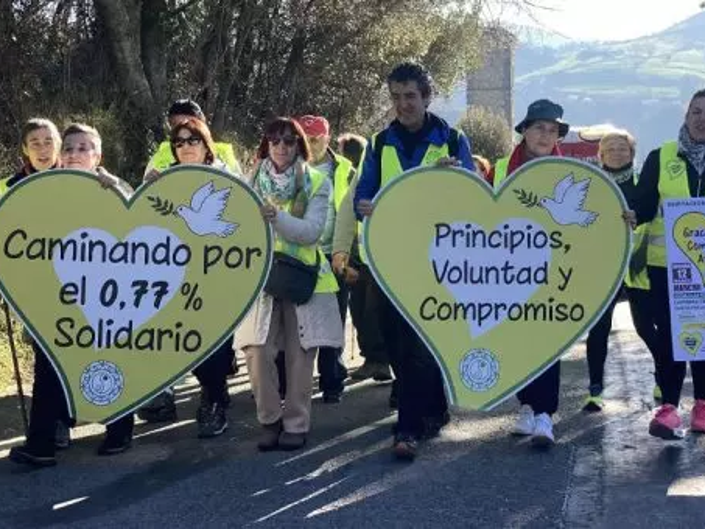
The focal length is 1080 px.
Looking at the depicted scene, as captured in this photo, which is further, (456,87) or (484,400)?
(456,87)

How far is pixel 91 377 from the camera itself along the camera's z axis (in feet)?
18.1

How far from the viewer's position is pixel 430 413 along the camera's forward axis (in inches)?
244

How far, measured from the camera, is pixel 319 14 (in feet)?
56.7

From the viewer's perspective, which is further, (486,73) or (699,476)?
(486,73)

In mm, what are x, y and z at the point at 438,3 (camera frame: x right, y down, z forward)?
(1565, -4781, 19880)

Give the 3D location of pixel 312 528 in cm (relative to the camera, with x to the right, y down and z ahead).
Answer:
(-17, 111, 454)

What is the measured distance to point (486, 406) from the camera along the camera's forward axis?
5754mm

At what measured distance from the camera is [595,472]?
5.41 meters

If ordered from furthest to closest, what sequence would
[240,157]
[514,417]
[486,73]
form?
[486,73]
[240,157]
[514,417]

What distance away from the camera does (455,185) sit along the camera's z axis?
18.7 ft

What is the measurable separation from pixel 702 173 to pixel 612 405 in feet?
6.18

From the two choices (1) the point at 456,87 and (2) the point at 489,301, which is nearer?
(2) the point at 489,301

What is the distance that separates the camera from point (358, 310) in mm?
8296

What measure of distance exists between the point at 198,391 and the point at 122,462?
7.59 ft

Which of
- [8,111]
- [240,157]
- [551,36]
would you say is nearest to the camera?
[8,111]

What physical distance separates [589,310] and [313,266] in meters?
1.50

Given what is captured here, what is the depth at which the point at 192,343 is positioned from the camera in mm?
5611

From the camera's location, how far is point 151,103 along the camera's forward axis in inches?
485

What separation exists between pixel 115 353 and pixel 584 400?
336cm

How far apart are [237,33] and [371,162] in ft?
33.7

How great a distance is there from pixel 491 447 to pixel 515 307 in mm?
807

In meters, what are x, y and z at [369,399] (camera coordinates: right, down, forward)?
(0.12, 0.94, 7.58)
